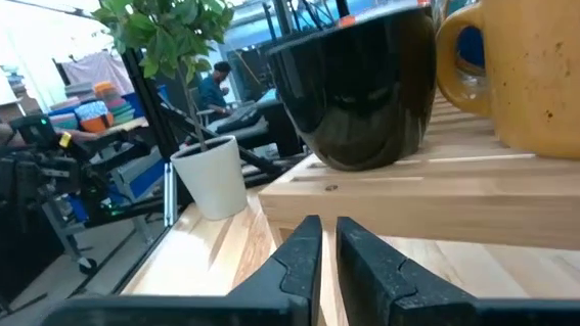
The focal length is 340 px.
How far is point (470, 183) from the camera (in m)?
0.178
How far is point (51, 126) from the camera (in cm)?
73.6
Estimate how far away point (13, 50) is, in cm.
299.7
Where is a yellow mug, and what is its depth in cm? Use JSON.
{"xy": [553, 75], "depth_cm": 15.5}
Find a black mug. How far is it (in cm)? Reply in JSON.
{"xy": [360, 85], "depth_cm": 19.1}
